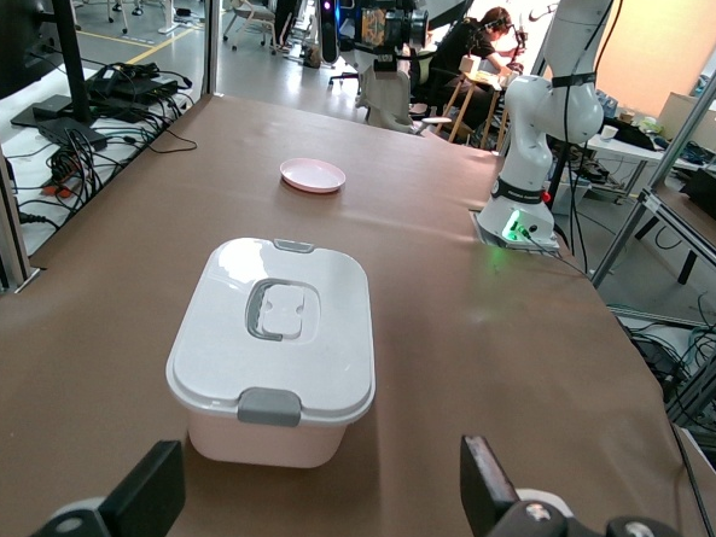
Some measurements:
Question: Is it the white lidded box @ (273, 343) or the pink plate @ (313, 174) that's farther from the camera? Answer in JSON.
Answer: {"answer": "pink plate"}

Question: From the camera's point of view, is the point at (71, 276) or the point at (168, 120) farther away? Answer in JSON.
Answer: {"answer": "point at (168, 120)"}

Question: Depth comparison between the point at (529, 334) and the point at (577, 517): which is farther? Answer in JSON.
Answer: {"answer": "point at (529, 334)"}

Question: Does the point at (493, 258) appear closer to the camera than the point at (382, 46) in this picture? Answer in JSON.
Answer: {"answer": false}

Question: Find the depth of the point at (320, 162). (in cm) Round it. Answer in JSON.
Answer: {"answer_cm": 133}

